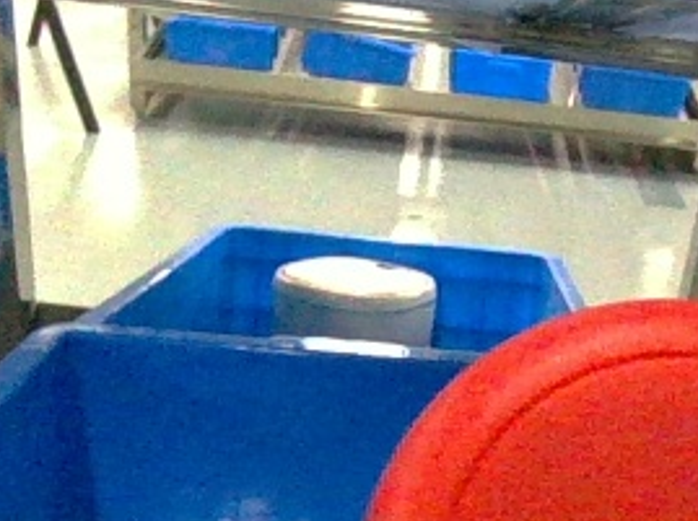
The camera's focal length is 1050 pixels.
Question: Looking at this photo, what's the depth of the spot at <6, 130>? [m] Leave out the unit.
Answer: 0.955

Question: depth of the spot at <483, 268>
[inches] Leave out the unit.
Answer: 39.7

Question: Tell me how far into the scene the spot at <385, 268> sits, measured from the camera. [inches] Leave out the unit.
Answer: 38.4

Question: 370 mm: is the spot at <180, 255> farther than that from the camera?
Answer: yes

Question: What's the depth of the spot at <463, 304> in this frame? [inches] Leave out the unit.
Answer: 40.0

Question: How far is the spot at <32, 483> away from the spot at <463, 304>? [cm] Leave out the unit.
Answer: 56.8

